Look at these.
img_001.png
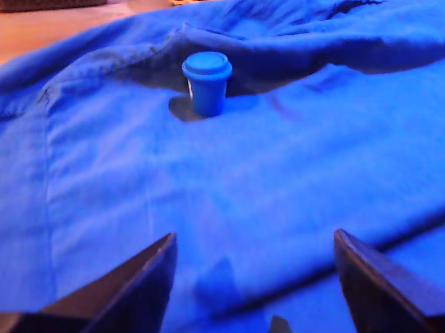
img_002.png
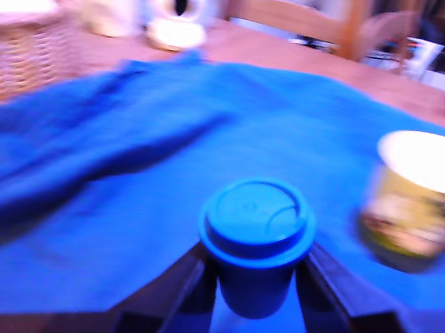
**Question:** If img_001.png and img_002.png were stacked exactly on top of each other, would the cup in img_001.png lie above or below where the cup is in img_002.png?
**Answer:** above

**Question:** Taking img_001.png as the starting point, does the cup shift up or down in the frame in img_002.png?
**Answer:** down

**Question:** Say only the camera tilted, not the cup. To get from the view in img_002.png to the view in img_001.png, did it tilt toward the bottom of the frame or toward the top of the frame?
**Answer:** toward the bottom of the frame

